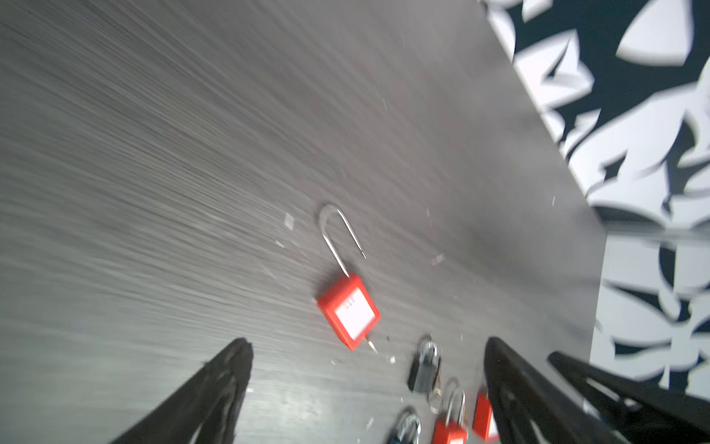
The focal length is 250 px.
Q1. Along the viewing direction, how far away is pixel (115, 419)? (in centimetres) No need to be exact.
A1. About 14 centimetres.

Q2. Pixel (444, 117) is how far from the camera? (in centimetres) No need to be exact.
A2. About 31 centimetres.

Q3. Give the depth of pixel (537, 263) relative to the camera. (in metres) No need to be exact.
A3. About 0.47 metres.

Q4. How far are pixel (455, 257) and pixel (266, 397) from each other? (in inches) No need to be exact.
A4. About 10 inches.

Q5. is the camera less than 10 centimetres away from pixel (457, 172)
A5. No.

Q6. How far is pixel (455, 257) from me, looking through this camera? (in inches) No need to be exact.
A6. About 13 inches.

